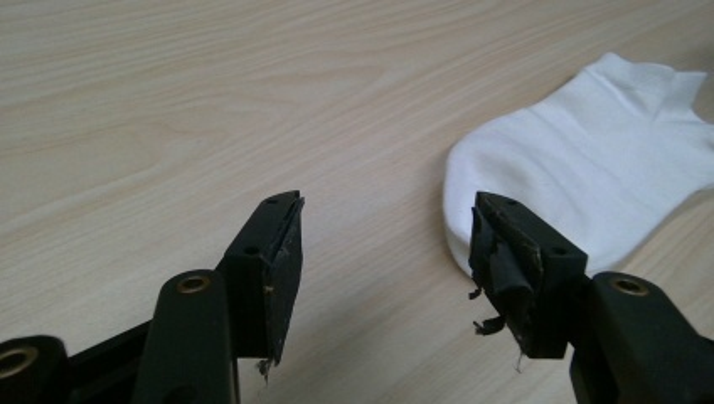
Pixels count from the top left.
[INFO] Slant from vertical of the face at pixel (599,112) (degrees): 60 degrees
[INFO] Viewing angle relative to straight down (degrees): 32 degrees
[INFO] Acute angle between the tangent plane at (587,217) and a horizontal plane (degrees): 13 degrees
